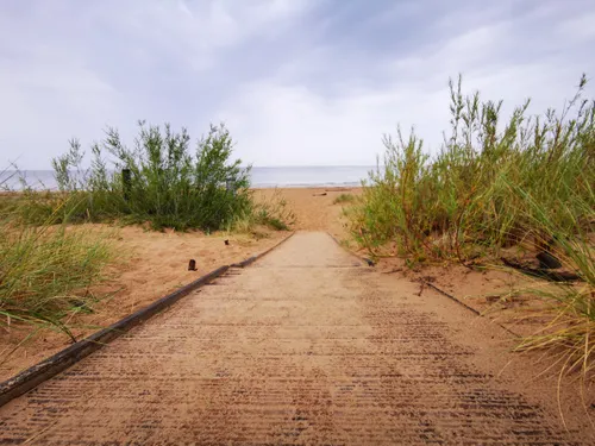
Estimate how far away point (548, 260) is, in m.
3.042
